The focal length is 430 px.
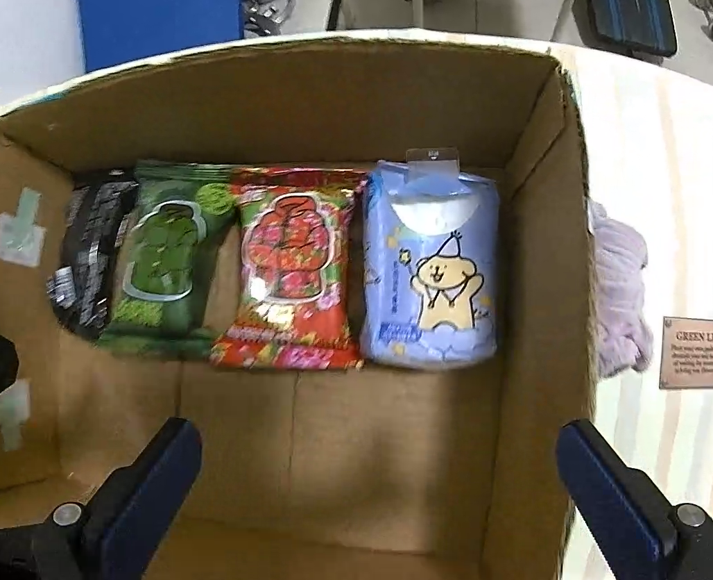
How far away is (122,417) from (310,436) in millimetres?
139

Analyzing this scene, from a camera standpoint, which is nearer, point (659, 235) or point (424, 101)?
point (424, 101)

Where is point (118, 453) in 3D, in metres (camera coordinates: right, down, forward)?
(-0.172, 0.115, 0.256)

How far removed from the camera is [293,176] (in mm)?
229

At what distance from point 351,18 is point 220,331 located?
108.3cm

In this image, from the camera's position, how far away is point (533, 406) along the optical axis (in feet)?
0.58

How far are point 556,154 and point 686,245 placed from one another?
0.536 feet

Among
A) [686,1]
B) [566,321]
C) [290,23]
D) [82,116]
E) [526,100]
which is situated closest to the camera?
[566,321]

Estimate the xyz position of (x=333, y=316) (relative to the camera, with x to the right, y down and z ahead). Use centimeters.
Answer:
(-1.2, 1.4, 22.0)

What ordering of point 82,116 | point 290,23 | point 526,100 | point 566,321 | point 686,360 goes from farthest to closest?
point 290,23 → point 686,360 → point 82,116 → point 526,100 → point 566,321

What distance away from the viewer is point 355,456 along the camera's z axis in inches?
9.31

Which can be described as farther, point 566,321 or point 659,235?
point 659,235

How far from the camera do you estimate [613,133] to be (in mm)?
243

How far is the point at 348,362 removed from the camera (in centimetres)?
21.9

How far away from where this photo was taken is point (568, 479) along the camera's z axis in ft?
0.30

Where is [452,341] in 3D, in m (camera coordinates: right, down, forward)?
(0.047, 0.025, 0.207)

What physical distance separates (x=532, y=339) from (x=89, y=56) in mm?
794

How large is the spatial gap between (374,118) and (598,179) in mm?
155

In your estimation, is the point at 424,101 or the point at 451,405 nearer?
the point at 424,101

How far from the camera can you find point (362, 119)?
206 mm

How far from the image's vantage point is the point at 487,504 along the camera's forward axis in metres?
0.22

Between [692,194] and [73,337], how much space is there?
18.43 inches

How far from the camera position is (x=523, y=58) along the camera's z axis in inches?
5.69
